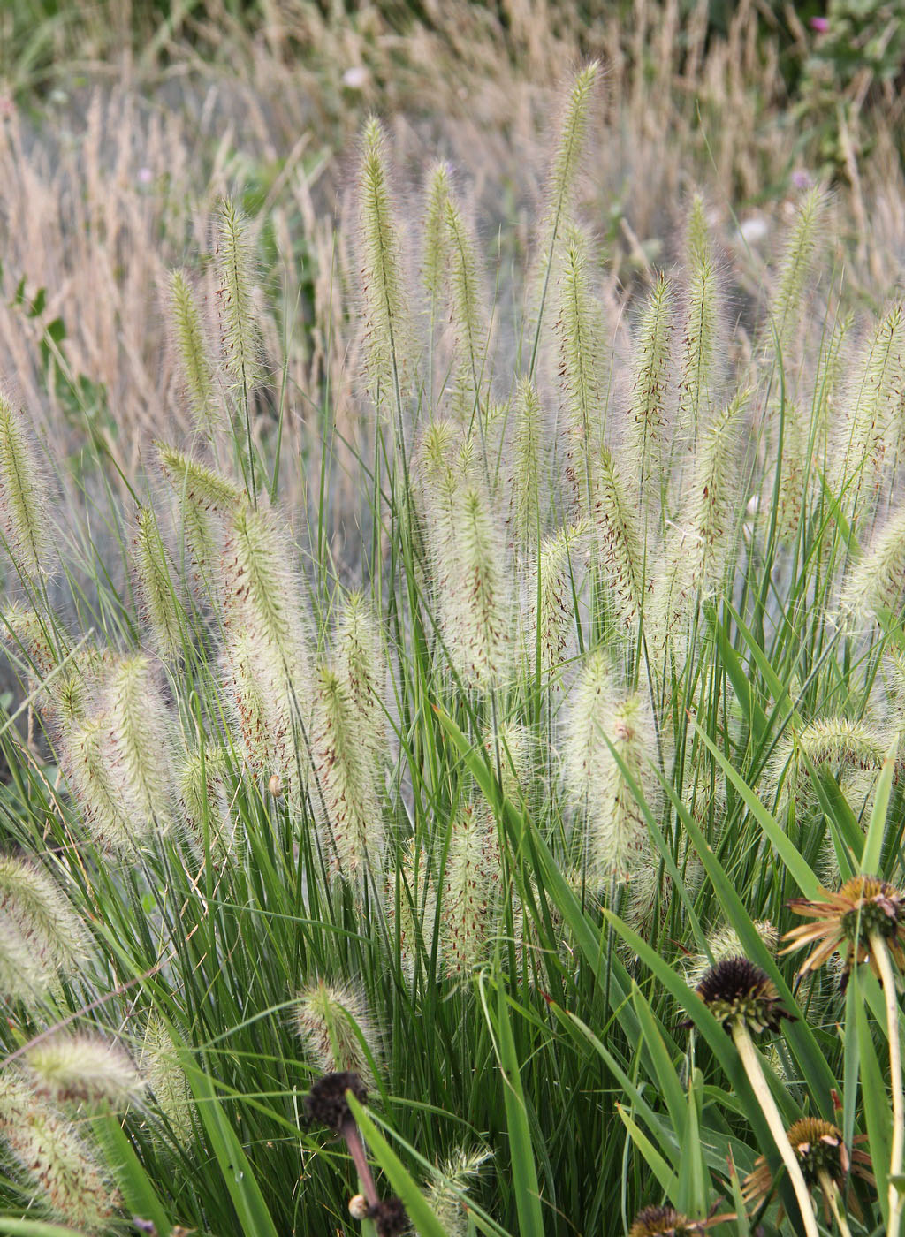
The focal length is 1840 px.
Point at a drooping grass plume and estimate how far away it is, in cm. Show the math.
Location: (380, 278)
Edge pixels: (370, 120), (400, 435)
Size in pixels = √((400 − 370)² + (435 − 120)²) = 316 px
True size ≈ 16.5 cm
Depth = focal length × true size ÷ size in pixels = 1840 × 16.5 ÷ 316 = 96.1 cm
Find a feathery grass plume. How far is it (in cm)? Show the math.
Location: (564, 182)
Edge pixels: (528, 375), (586, 65)
Size in pixels = √((586 − 528)² + (375 − 65)²) = 315 px
True size ≈ 17.6 cm
Depth = focal length × true size ÷ size in pixels = 1840 × 17.6 ÷ 315 = 102.8 cm
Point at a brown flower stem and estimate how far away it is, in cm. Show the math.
Location: (359, 1160)
Edge pixels: (346, 1121), (374, 1206)
Size in pixels = √((374 − 346)² + (1206 − 1121)²) = 89 px
True size ≈ 3.4 cm
Depth = focal length × true size ÷ size in pixels = 1840 × 3.4 ÷ 89 = 70.3 cm
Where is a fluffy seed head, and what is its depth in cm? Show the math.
Location: (193, 355)
Edge pixels: (176, 271), (209, 436)
Size in pixels = √((209 − 176)² + (436 − 271)²) = 168 px
True size ≈ 8.9 cm
Depth = focal length × true size ÷ size in pixels = 1840 × 8.9 ÷ 168 = 97.5 cm
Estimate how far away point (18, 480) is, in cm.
89.9
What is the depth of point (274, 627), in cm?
79.1
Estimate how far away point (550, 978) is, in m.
0.869
